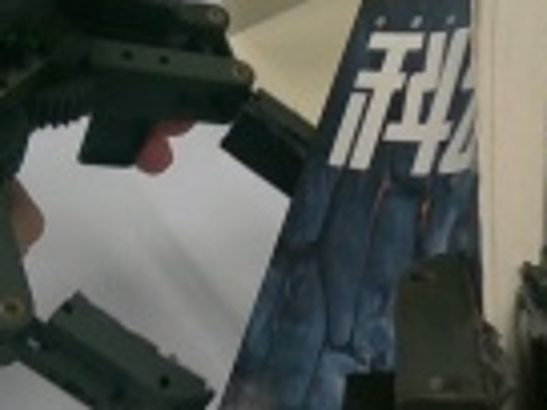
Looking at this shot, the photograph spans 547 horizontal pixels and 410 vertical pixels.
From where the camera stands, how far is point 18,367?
1.170 ft

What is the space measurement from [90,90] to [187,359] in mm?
129

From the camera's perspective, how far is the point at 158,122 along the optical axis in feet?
0.918

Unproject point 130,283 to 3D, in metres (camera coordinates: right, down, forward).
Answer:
(-0.057, 0.033, 0.377)

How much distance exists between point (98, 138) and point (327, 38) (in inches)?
8.33

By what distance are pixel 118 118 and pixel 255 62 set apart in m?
0.200

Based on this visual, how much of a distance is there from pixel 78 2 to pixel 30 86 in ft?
0.126

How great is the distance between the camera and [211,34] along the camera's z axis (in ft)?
0.923

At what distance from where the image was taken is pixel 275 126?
0.268m

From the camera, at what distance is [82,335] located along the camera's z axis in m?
0.210

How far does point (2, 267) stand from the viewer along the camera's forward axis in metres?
0.211

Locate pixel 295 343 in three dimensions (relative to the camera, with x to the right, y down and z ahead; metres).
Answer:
(0.005, 0.029, 0.181)

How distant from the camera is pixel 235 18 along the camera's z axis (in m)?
0.471

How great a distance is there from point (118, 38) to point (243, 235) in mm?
133

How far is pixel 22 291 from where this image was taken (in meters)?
0.210

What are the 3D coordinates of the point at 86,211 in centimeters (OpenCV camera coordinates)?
(-8.1, 0.4, 41.3)

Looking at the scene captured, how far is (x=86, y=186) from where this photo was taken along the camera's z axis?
42.5cm
